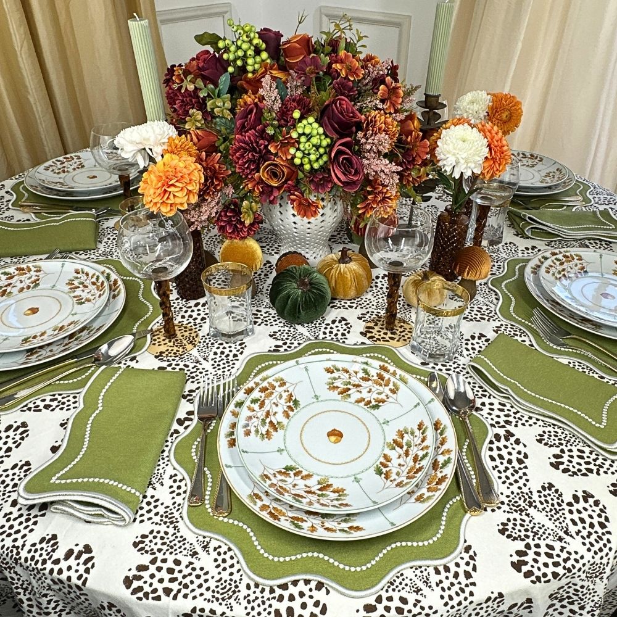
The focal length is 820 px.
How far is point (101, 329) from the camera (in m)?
1.19
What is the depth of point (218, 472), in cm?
99.4
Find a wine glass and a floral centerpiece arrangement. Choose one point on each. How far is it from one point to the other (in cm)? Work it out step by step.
Wine glass: at (158, 265), depth ≈ 118.0 cm
Floral centerpiece arrangement: at (295, 127), depth ≈ 117.5 cm
Difference in the image plane ≈ 27.8 cm
Depth difference = 118.0 - 117.5 = 0.5 cm
Total distance = √(difference in the image plane² + depth difference²) = √(27.8² + 0.5²) = 27.8 cm
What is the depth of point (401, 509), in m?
0.93
